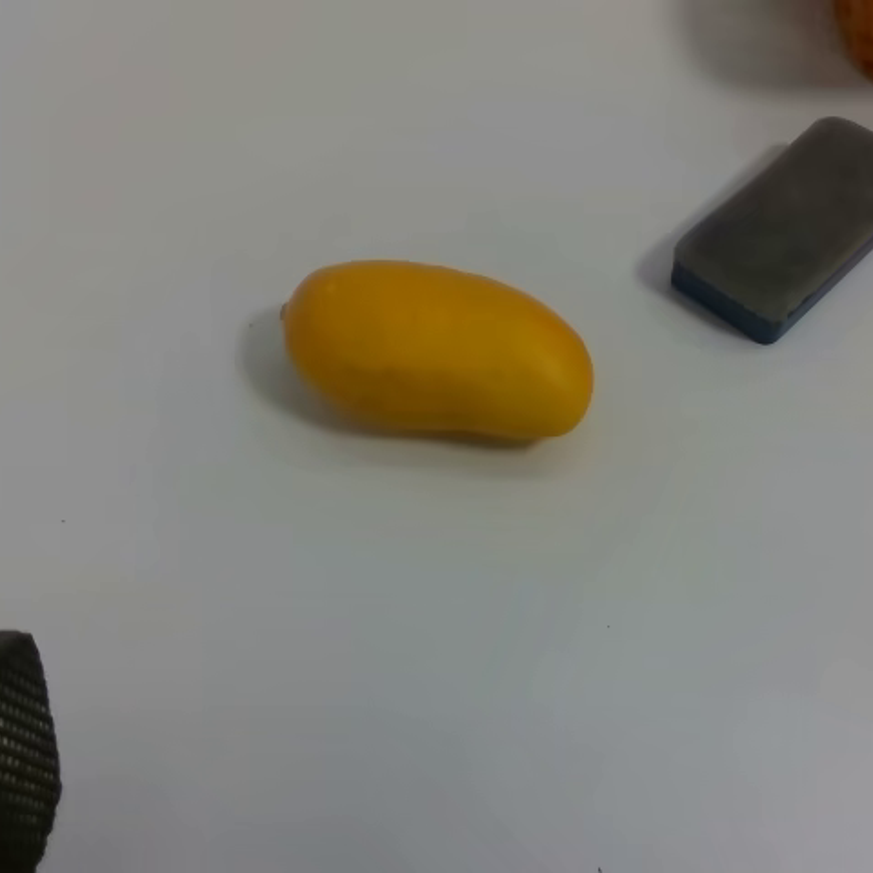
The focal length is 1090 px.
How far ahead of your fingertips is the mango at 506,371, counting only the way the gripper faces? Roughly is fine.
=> 14 centimetres.
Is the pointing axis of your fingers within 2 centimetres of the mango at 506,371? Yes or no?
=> Yes.
